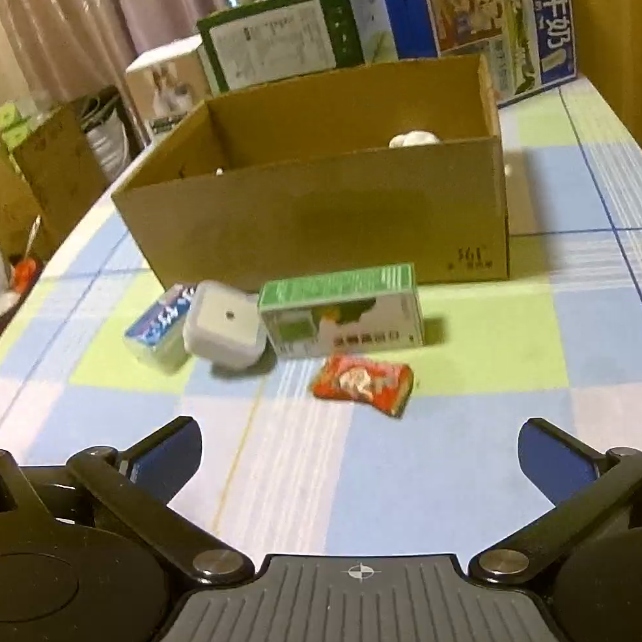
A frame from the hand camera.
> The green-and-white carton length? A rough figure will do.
about 12 centimetres
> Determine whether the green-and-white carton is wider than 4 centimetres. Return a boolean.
true
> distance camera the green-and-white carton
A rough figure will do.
about 34 centimetres
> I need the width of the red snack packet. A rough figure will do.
about 3 centimetres
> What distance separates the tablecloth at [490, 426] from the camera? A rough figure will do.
about 30 centimetres
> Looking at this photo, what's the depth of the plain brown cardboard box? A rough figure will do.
about 37 centimetres
